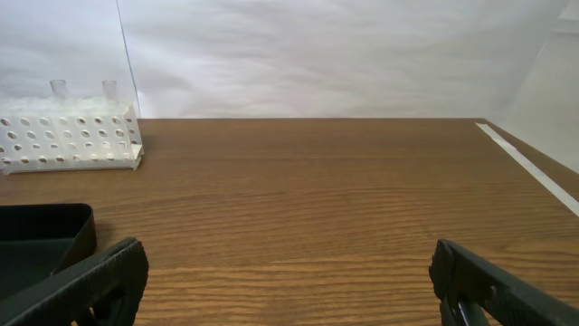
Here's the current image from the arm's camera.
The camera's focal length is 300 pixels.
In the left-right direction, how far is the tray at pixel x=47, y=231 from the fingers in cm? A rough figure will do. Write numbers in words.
Left by twenty-six centimetres
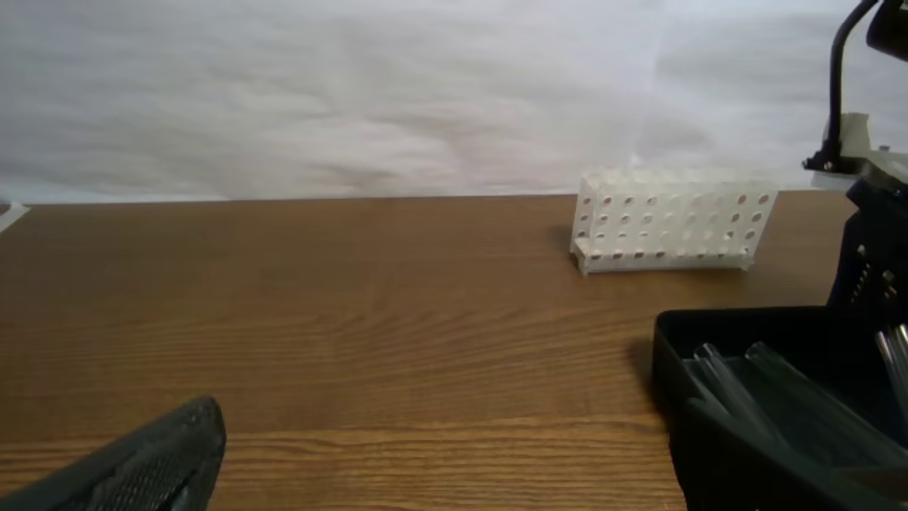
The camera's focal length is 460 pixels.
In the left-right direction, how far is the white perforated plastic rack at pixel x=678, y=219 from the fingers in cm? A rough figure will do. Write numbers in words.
Right by twenty-one centimetres
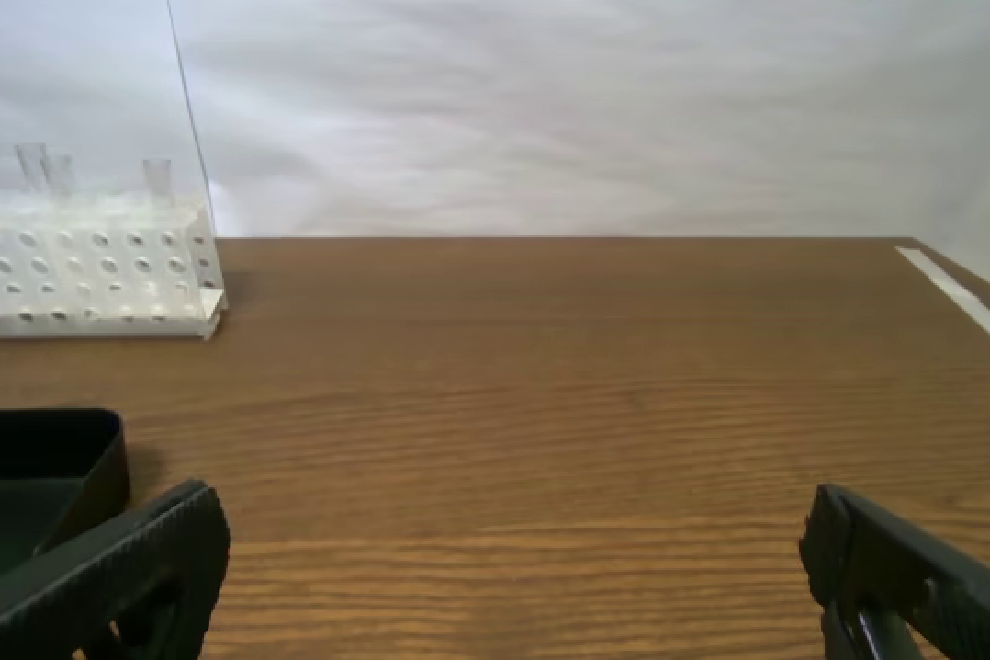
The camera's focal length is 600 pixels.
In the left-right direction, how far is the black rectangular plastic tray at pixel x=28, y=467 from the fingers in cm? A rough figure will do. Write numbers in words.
Left by twenty-six centimetres
